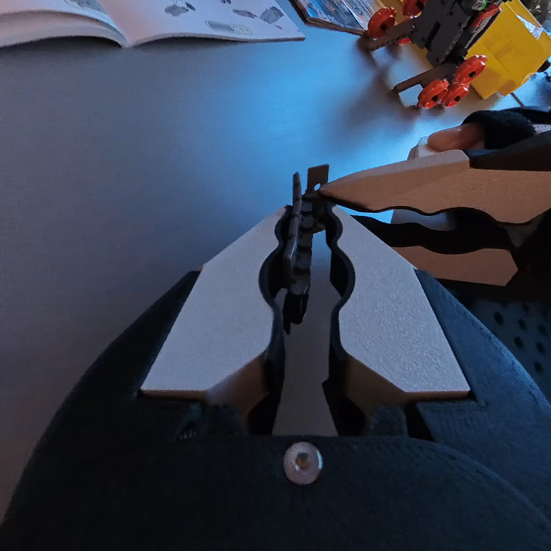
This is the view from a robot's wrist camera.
In terms of distance to the camera, between pixel (217, 148) and pixel (499, 101) the larger belongs to pixel (499, 101).
Seen from the camera, pixel (224, 35) lies at a depth of 23.3 cm.
From where the picture was taken, pixel (533, 21) is about 50.3 cm away.
Looking at pixel (230, 296) and pixel (155, 124), what sits nearer the lens is pixel (230, 296).
The estimated depth of pixel (220, 156) from the camera is 19.8 cm.
The segment joining pixel (230, 296) and pixel (533, 21) has a length of 80.7 cm.
As the crow flies, pixel (224, 35) to pixel (217, 148) is 10.9 cm.
